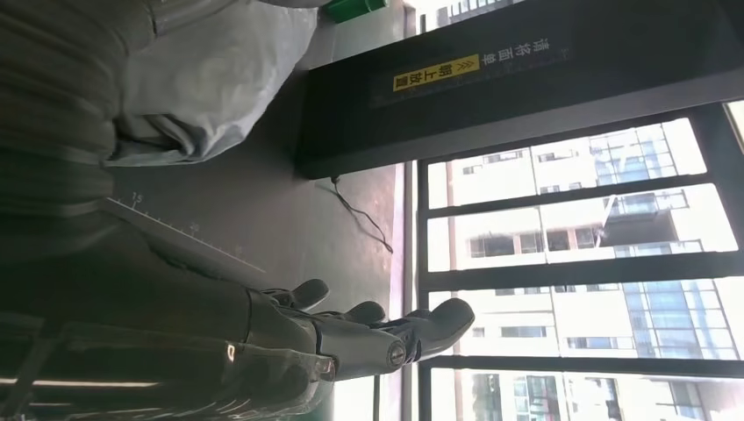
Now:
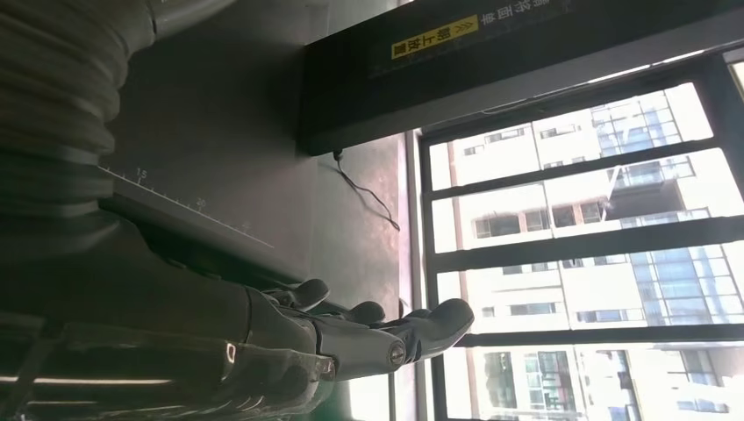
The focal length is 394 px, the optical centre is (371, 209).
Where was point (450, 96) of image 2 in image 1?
[449, 132]
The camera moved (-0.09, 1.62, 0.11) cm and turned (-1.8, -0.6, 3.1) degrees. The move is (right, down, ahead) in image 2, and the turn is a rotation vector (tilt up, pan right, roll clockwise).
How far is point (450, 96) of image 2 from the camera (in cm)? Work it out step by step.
Match in image 1: (449, 132)
Lens distortion: small
Corrected for the turn = (449, 132) rotated by (1.8, 0.6, -3.1) degrees = (449, 115)
Shift in y = 115 - 96 = 19 px
Pixels from centre = 115 - 209 = -94 px
Depth = (focal length · move down - pixels from centre · move ahead) / shift = (394 · 1.62 - (-94) · 0.11) / 19 = (638.28 - (-10.34)) / 19 = 648.62 / 19 = 34.1 cm
